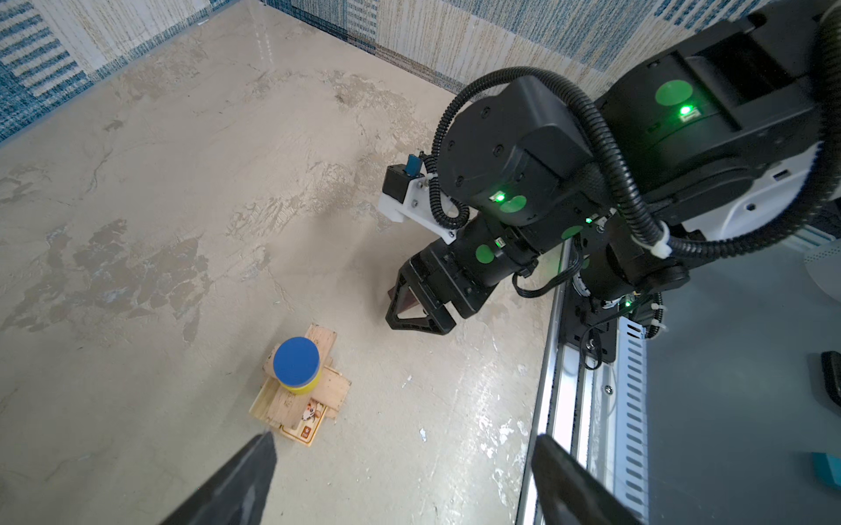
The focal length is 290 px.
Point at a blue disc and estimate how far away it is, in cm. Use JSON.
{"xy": [296, 362], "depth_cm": 20.5}
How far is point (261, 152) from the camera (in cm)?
42.3
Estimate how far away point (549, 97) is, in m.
0.148
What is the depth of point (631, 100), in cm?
15.9
